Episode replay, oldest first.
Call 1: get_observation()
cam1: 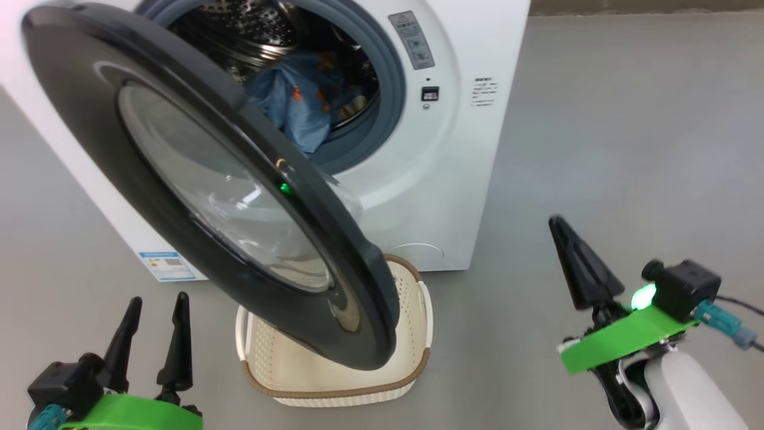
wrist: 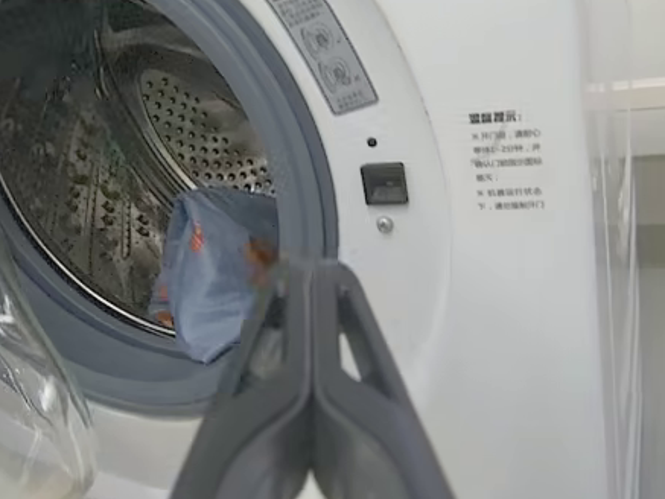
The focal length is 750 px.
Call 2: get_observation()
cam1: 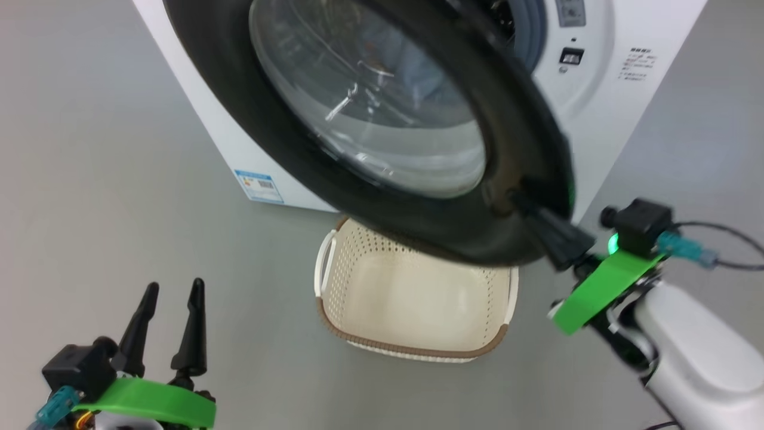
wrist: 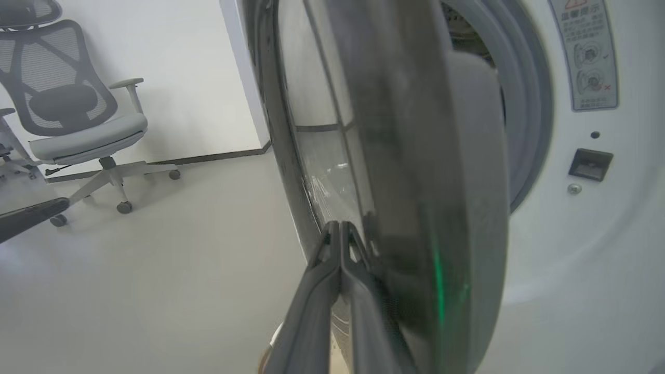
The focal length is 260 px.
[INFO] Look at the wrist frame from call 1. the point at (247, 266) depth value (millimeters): 529
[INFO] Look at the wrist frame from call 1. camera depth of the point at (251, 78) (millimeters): 354
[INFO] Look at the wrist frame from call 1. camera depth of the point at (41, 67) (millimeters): 679
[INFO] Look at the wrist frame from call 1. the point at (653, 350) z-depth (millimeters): 902
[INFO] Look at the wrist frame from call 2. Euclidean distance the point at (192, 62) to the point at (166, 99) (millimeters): 296
